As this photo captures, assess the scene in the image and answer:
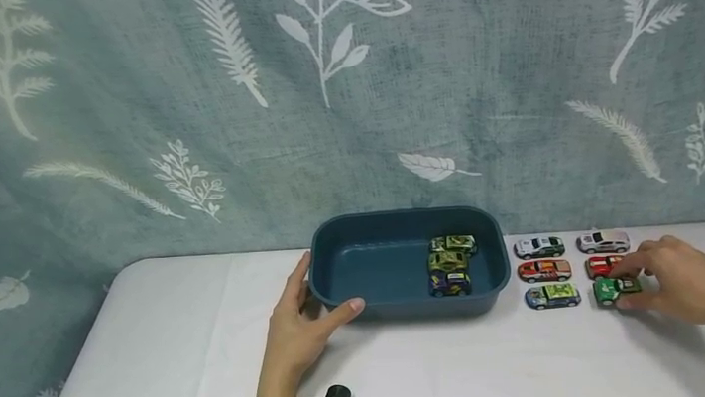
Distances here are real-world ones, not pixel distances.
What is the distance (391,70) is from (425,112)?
0.07m

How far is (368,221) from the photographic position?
677 millimetres

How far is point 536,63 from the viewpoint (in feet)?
1.60

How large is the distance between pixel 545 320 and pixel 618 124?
264 millimetres

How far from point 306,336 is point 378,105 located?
0.932ft

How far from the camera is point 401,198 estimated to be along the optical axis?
0.66m

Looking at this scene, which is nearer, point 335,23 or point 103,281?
point 335,23

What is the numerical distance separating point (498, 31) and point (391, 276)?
354 mm

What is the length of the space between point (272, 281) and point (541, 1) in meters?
0.49

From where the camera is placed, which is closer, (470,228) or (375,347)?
(375,347)

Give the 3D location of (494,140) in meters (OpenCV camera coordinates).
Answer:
(0.164, -0.074, 0.566)

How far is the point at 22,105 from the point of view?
1.801 feet

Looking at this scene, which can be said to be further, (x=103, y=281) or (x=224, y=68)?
(x=103, y=281)

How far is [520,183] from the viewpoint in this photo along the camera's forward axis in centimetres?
62.2

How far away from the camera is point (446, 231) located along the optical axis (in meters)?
0.67

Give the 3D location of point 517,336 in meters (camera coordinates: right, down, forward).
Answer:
(0.198, 0.184, 0.566)

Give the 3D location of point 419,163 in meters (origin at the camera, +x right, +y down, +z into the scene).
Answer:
(0.080, -0.046, 0.587)

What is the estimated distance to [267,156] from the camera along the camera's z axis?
590 mm

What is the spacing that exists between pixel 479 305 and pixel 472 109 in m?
0.27

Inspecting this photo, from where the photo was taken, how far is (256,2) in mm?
438

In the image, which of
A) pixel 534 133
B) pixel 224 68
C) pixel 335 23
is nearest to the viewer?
pixel 335 23

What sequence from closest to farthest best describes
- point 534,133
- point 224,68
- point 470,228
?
point 224,68 → point 534,133 → point 470,228

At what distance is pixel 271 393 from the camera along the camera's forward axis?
1.596ft
